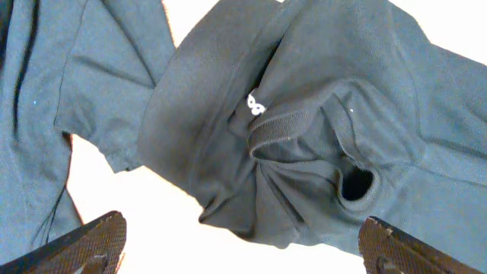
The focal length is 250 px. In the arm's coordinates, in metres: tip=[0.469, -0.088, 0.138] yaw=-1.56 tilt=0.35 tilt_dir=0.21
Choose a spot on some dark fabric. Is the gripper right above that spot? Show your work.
Dark fabric: pixel (362, 147)
Going straight down, the gripper lands at: (254, 156)
Error right in the picture ~ 0.091 m
Error up in the picture ~ 0.014 m
Picture right, in the arm's axes = (cos(yaw), sin(yaw)) = (cos(-1.56), sin(-1.56)) = (0.011, -1.000)
Picture up, in the arm's axes = (-sin(yaw), cos(yaw)) = (1.000, 0.011)
Move = error right * picture right + error up * picture up = 0.091 * (0.011, -1.000) + 0.014 * (1.000, 0.011) = (0.015, -0.091) m
Goal = tip + move = (0.469, -0.088) + (0.015, -0.091) = (0.484, -0.179) m
Distance to move = sqrt(0.015**2 + (-0.091)**2) = 0.092 m
Lined up (within 0.02 m)? 0.092 >= 0.02, so no
